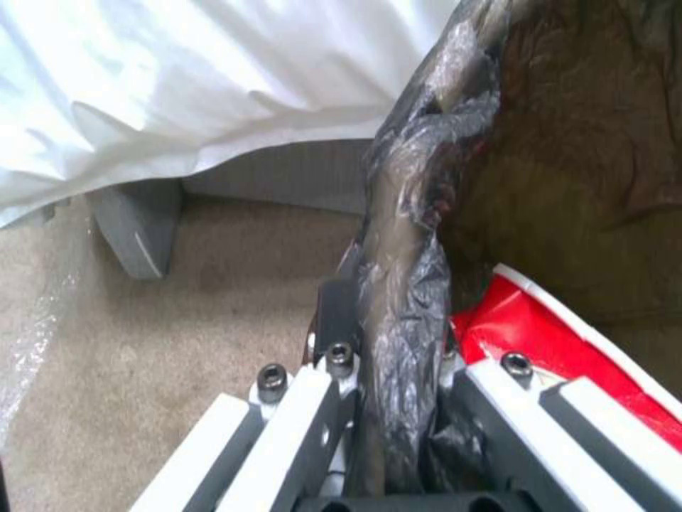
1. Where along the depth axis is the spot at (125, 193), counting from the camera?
I'd say 36.3 cm.
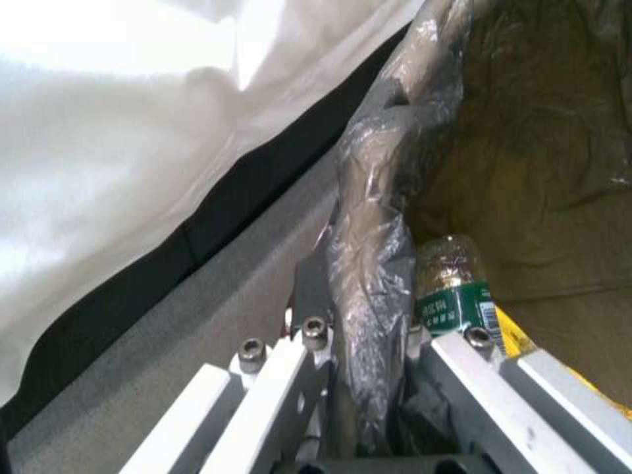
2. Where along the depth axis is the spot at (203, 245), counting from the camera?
I'd say 29.2 cm.
